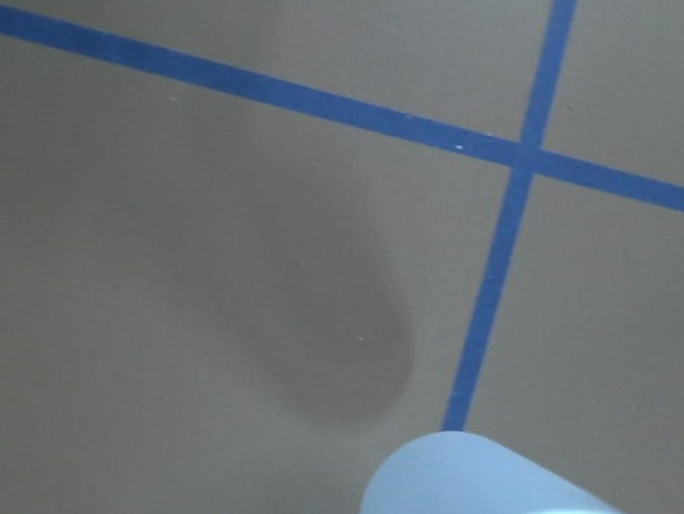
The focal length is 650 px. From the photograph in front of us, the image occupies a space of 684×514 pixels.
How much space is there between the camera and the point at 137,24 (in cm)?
24.0

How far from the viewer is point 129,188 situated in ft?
0.803

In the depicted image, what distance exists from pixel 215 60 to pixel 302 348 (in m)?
0.115

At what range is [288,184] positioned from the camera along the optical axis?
0.254 meters

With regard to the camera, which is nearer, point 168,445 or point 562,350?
point 168,445

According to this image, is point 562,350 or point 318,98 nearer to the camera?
point 318,98

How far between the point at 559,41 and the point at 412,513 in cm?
19.2

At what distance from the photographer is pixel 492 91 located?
26.4cm

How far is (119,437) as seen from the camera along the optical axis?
0.253 m

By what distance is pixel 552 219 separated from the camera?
27.3 cm

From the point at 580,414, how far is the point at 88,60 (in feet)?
0.801

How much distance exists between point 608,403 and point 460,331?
2.98 inches

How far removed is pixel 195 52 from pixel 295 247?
8.1cm

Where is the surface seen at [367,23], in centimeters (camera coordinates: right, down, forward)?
(1.0, -8.9, 25.3)

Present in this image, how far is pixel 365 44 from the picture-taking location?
0.254 metres

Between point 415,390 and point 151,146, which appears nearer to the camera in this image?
point 151,146

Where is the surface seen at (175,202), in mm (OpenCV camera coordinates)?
(-63, -21, 248)

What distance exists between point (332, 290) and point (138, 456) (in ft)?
0.332

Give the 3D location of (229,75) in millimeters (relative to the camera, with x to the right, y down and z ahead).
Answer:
(-42, -68, 247)

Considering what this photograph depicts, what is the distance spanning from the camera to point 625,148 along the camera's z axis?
0.902 feet

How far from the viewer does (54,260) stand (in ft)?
0.796
